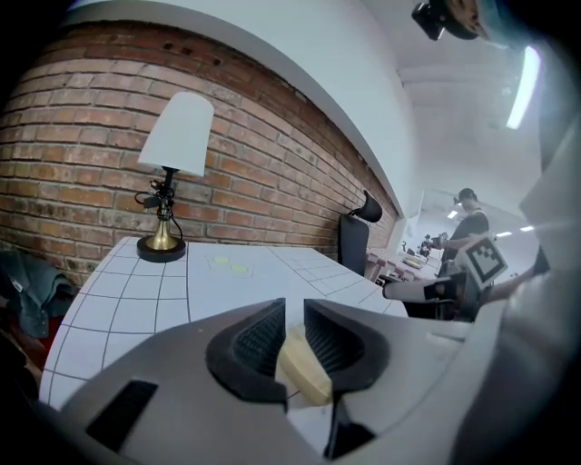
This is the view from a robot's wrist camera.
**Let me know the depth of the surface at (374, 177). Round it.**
approx. 111 centimetres

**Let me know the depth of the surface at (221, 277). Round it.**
approx. 29 centimetres

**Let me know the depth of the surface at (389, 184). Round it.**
approx. 107 centimetres

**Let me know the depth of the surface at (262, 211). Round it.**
approx. 56 centimetres

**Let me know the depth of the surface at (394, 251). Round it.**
approx. 220 centimetres

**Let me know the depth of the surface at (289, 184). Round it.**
approx. 59 centimetres

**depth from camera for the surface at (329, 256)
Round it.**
approx. 101 centimetres

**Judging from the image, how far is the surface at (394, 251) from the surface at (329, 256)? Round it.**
approx. 200 centimetres

